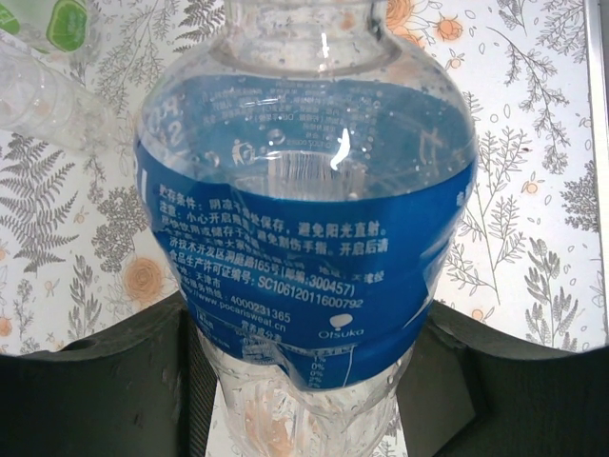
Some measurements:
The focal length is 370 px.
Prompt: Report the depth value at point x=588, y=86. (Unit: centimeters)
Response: About 28.4 cm.

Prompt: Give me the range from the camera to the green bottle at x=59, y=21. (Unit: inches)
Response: I'd estimate 12.6 in.

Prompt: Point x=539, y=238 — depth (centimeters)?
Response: Point x=539, y=238 sits about 28.4 cm away.

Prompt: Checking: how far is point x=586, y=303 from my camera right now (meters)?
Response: Point x=586, y=303 sits about 0.275 m away.

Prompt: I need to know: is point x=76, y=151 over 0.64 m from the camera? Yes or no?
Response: No

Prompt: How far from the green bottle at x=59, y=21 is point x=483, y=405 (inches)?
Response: I get 16.2 in.

